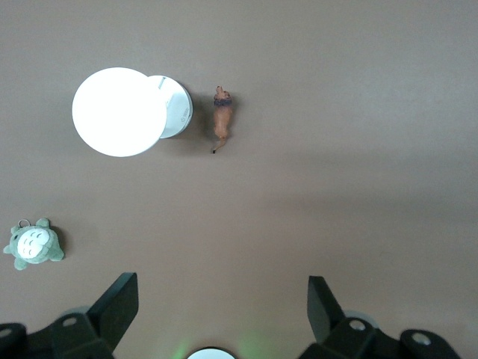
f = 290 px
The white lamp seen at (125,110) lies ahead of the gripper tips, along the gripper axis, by 0.22m.
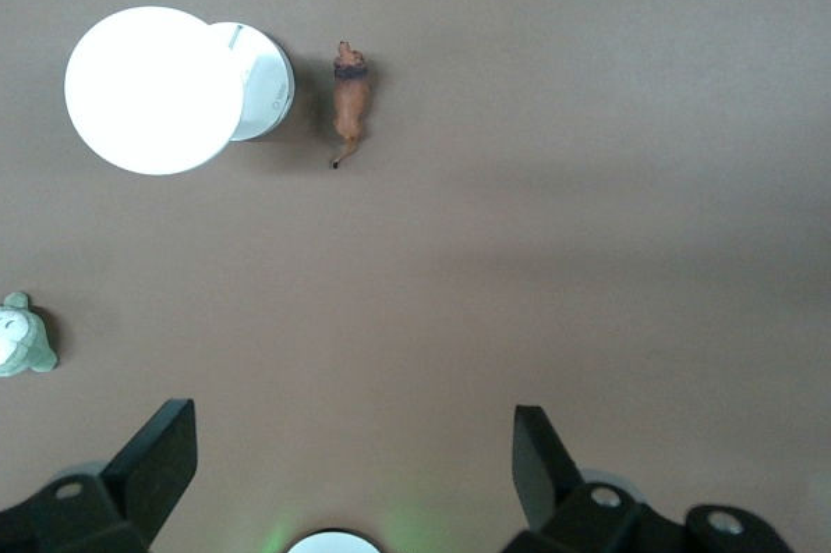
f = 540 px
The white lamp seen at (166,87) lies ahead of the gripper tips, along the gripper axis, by 0.22m.
